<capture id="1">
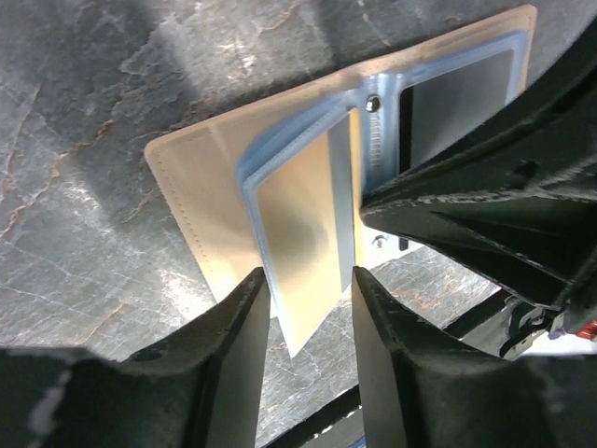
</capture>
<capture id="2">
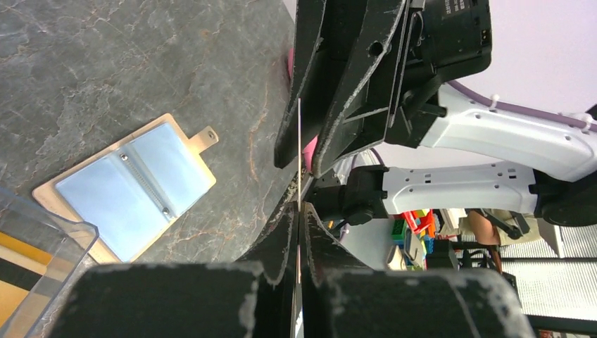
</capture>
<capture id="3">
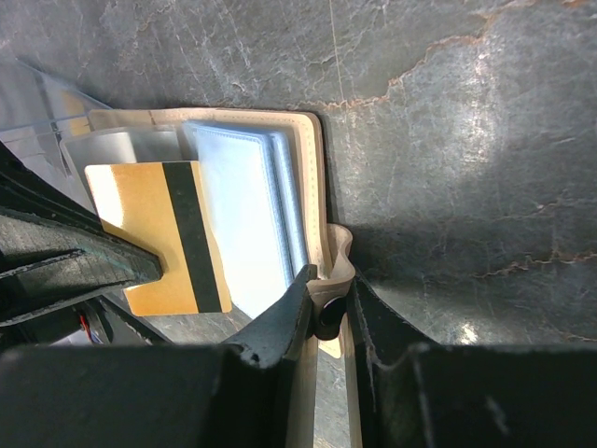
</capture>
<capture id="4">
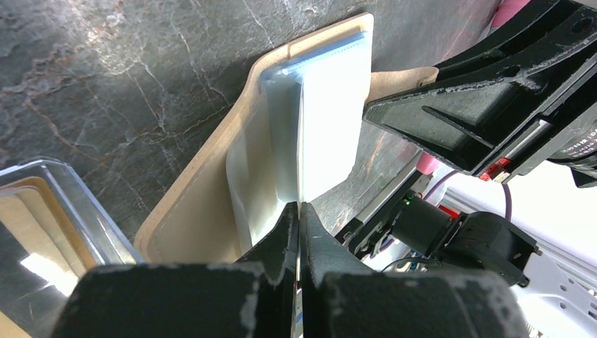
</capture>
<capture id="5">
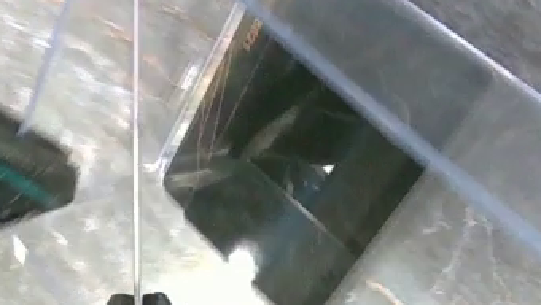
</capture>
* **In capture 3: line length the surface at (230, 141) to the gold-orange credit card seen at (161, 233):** 7 centimeters
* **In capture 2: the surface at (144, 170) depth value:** 32 centimeters
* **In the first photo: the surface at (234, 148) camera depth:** 14 centimeters
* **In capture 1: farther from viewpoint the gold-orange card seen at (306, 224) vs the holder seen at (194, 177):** the gold-orange card
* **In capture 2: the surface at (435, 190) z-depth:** 43 centimeters
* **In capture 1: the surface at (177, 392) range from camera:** 5 centimeters
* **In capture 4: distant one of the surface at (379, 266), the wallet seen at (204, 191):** the surface at (379, 266)
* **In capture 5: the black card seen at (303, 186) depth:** 20 centimeters
